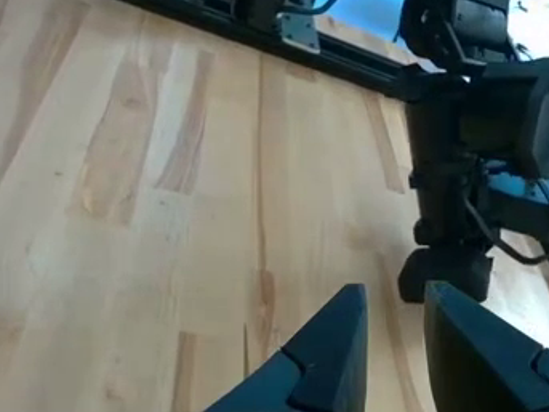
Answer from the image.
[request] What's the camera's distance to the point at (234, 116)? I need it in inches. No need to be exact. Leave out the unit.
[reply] 21
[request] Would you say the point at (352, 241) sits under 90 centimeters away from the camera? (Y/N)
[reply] Y.
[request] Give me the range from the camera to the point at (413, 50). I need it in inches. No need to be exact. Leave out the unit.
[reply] 14
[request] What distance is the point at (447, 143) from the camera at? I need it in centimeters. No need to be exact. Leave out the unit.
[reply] 37
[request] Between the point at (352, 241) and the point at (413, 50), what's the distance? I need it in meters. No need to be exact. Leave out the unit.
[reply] 0.18
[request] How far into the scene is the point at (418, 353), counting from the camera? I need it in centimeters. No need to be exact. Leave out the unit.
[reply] 40
